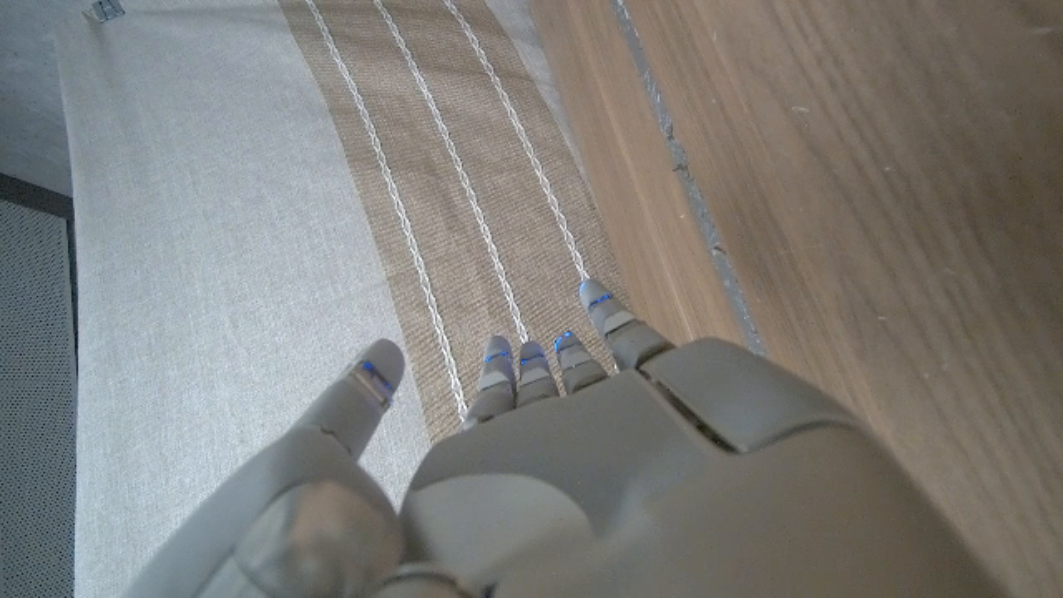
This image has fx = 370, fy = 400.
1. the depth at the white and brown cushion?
Its depth is about 59.1 cm.
